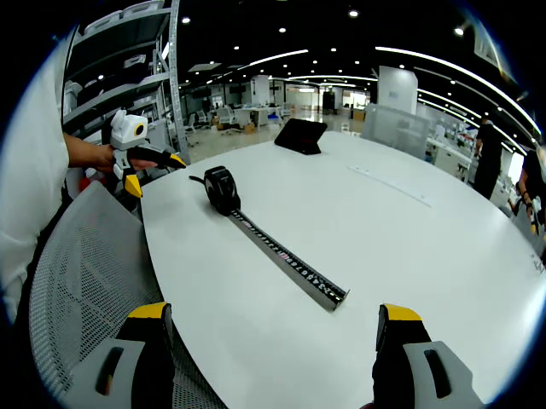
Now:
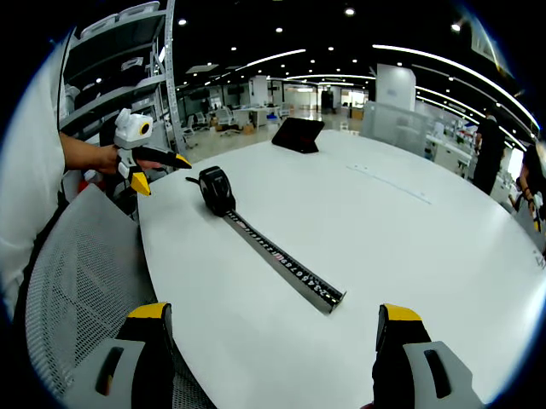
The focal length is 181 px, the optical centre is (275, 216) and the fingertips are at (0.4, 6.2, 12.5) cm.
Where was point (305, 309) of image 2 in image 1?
[309, 307]
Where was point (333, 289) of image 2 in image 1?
[336, 287]
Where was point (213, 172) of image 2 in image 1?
[219, 172]
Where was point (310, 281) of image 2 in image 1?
[315, 280]
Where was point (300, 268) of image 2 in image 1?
[305, 267]
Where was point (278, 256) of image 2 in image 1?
[283, 255]
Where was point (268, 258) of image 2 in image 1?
[273, 257]
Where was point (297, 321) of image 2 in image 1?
[302, 318]
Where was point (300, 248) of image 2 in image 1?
[306, 246]
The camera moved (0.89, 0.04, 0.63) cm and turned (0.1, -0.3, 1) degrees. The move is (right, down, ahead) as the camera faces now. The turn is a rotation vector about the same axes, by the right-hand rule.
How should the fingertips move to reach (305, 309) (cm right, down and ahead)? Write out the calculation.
In image 1: (309, 307)
Lens distortion: small
Corrected for the turn = (309, 307) rotated by (-0.1, 0.3, -1) degrees = (312, 307)
Parallax in x = 312 - 305 = 7 px, too small to triangulate
Depth ≈ 18.4 cm
Right of the camera ≈ 3.4 cm
Down from the camera ≈ 10.6 cm
From the fingertips = (right, down, depth) - fingertips = (3.4, 10.6, 18.4) - (0.4, 6.2, 12.5) = (3.0, 4.4, 5.9) cm
Is that point where the fingertips would close? no
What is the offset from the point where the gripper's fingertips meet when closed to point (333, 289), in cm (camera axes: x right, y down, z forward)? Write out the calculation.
In image 1: (336, 287)
Lens distortion: small
Corrected for the turn = (336, 287) rotated by (-0.1, 0.3, -1) degrees = (338, 286)
Parallax in x = 338 - 333 = 5 px, too small to triangulate
Depth ≈ 18.7 cm
Right of the camera ≈ 6.6 cm
Down from the camera ≈ 8.3 cm
From the fingertips = (right, down, depth) - fingertips = (6.6, 8.3, 18.7) - (0.4, 6.2, 12.5) = (6.2, 2.1, 6.2) cm
Is that point where the fingertips would close? no
